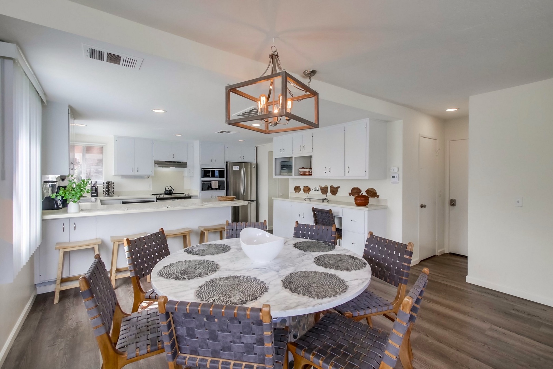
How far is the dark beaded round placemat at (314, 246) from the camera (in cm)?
218.4
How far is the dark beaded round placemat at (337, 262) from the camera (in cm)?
178.5
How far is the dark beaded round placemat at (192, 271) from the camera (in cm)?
163.5
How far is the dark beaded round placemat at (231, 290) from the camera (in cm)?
132.9
